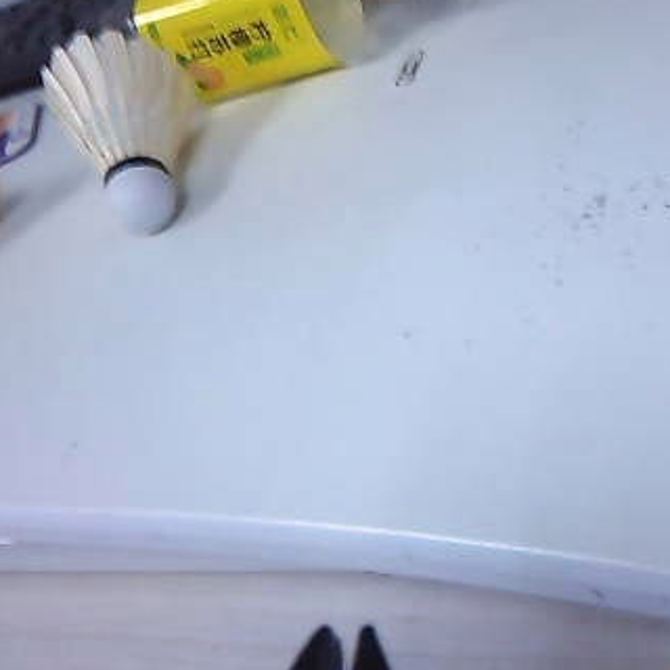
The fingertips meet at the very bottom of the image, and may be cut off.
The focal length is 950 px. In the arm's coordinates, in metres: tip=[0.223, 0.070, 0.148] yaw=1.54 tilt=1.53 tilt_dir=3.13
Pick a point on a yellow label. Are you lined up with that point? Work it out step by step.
Yellow label: at (227, 11)
Where the gripper would land if it went straight down: below the picture
Offset right in the picture ≈ -0.109 m
Offset up in the picture ≈ 0.353 m
Picture right, in the arm's axes = (cos(yaw), sin(yaw)) = (cos(1.54), sin(1.54)) = (0.031, 1.000)
Picture up, in the arm's axes = (-sin(yaw), cos(yaw)) = (-1.000, 0.031)
Move = offset right * picture right + offset up * picture up = -0.109 * (0.031, 1.000) + 0.353 * (-1.000, 0.031) = (-0.356, -0.098) m
New position = tip + move = (0.223, 0.070) + (-0.356, -0.098) = (-0.133, -0.028) m
Distance to move = sqrt((-0.356)^2 + (-0.098)^2) = 0.369 m
Lined up (within 0.02 m)? 0.369 >= 0.02, so no
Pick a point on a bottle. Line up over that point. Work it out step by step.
Bottle: at (283, 5)
Where the gripper would land if it went straight down: below the picture
Offset right in the picture ≈ -0.082 m
Offset up in the picture ≈ 0.345 m
Picture right, in the arm's axes = (cos(yaw), sin(yaw)) = (cos(1.54), sin(1.54)) = (0.031, 1.000)
Picture up, in the arm's axes = (-sin(yaw), cos(yaw)) = (-1.000, 0.031)
Move = offset right * picture right + offset up * picture up = -0.082 * (0.031, 1.000) + 0.345 * (-1.000, 0.031) = (-0.348, -0.071) m
New position = tip + move = (0.223, 0.070) + (-0.348, -0.071) = (-0.125, -0.001) m
Distance to move = sqrt((-0.348)^2 + (-0.071)^2) = 0.355 m
Lined up already (within 0.02 m)? 0.355 >= 0.02, so no
